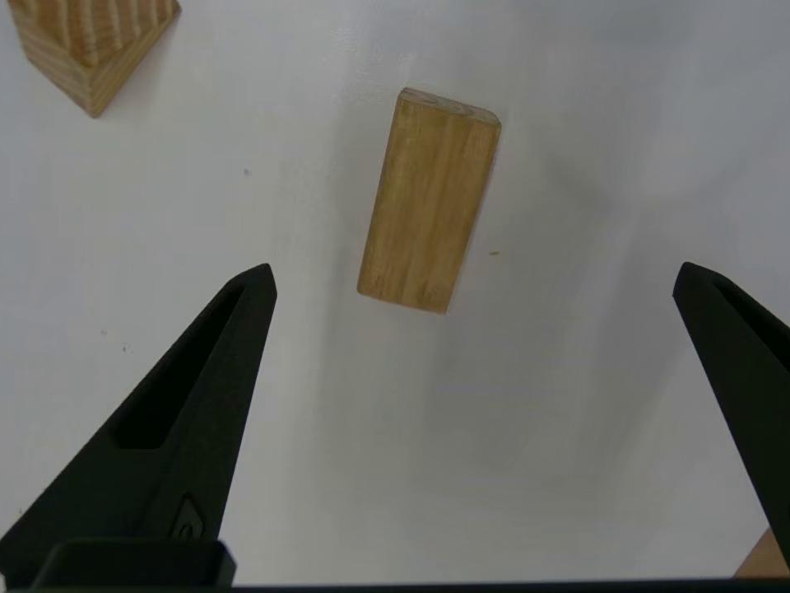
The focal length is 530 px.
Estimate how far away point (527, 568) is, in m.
0.266
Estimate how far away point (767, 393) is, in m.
0.090
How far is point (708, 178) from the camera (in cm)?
17.6
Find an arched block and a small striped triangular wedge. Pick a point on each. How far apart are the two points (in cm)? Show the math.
Arched block: pixel (429, 200), depth ~ 15.2 cm
Small striped triangular wedge: pixel (92, 42), depth ~ 14.7 cm
Difference across the image ~ 10.4 cm
Depth difference = 15.2 - 14.7 = 0.5 cm
Total distance = sqrt(difference across the image**2 + depth difference**2) = sqrt(10.4**2 + 0.5**2) = 10.4 cm
